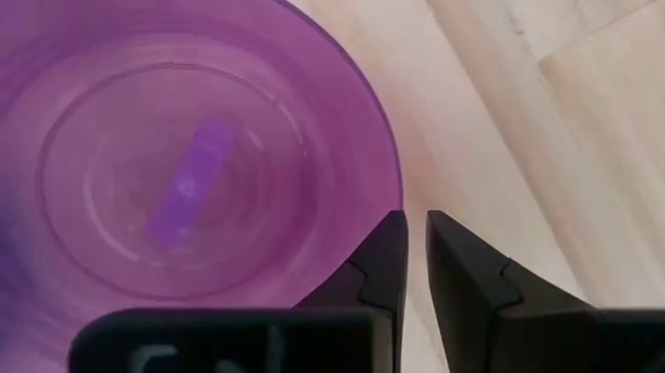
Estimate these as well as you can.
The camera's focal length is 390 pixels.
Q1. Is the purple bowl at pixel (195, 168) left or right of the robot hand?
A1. left

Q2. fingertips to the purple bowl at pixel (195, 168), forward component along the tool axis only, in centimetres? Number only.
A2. 3.9

